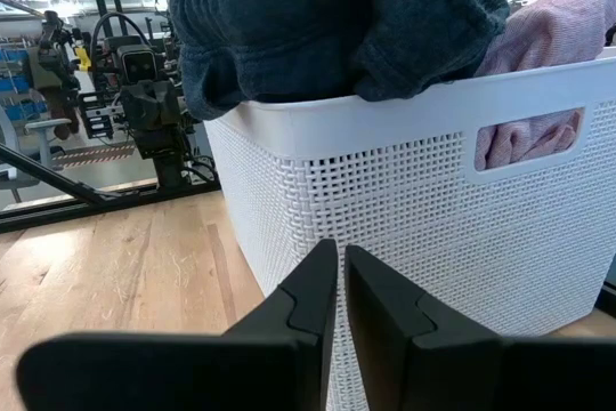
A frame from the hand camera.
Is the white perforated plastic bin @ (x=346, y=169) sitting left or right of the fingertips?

right

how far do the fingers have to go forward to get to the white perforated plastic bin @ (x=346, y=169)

~7.2 cm

